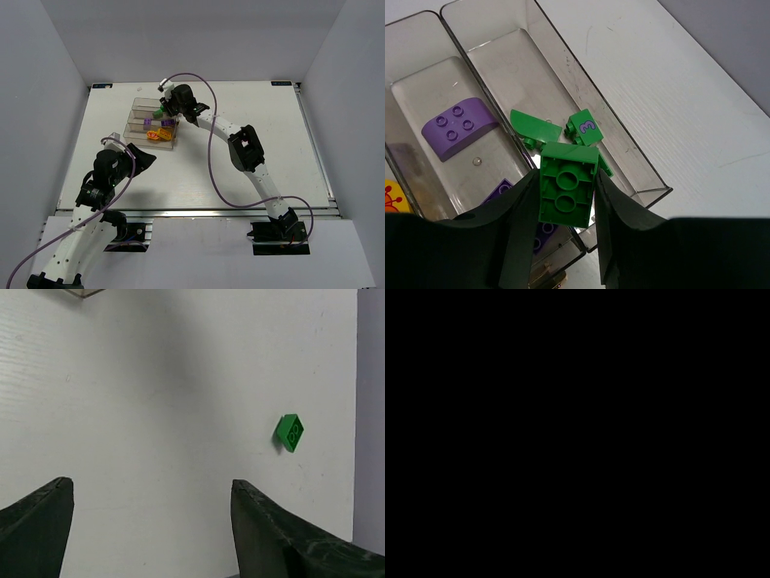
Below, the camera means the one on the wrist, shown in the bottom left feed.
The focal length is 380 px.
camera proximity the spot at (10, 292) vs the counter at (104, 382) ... The spot at (10, 292).
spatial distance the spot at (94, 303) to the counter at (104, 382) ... 7.0 centimeters.
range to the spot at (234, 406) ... 48.8 centimeters.
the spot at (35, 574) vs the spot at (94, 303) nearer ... The spot at (35, 574).
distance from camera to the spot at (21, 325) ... 28.5 centimeters.
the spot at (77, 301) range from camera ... 32.2 centimeters.
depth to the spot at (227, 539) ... 47.6 centimeters.
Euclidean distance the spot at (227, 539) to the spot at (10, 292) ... 35.7 centimeters.
